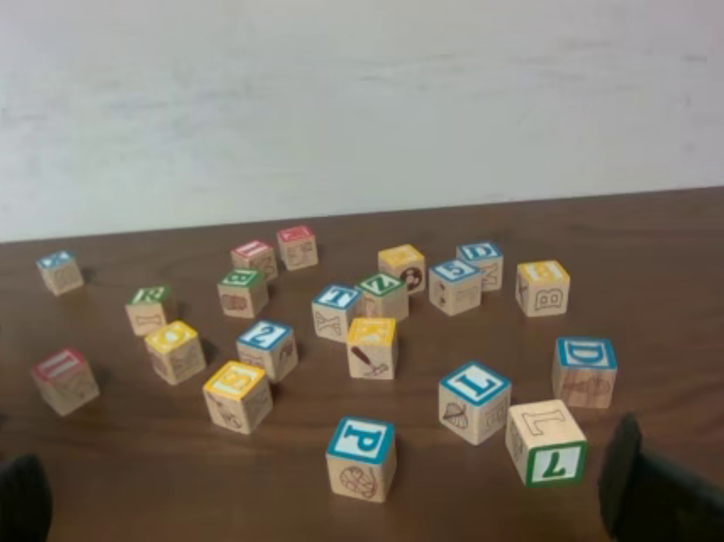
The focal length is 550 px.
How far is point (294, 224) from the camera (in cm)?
61.9
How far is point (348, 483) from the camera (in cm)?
29.0
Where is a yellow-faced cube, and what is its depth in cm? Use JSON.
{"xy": [238, 388], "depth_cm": 33.6}
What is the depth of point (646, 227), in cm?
52.0
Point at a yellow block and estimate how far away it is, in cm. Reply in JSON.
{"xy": [175, 332], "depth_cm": 39.6}
